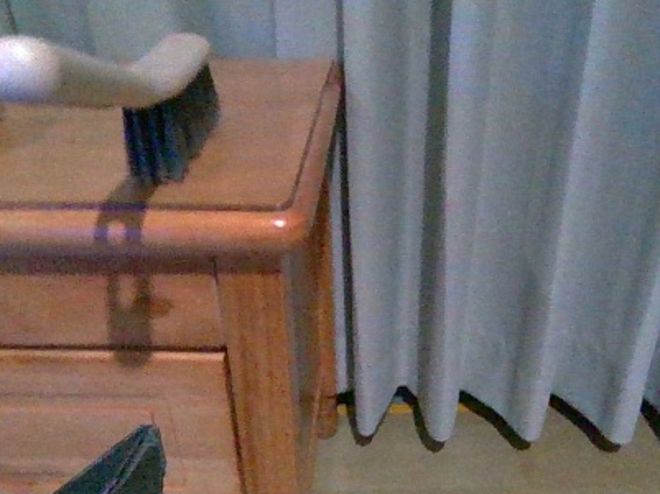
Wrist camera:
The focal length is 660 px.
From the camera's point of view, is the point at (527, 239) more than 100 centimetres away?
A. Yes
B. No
B. No
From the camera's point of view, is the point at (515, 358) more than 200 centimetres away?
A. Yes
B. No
B. No
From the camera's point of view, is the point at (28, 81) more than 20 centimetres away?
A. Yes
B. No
A. Yes
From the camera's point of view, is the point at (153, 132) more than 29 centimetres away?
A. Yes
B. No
A. Yes
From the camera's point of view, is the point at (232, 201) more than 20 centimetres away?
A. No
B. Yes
B. Yes
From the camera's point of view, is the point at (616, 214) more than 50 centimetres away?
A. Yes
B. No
A. Yes
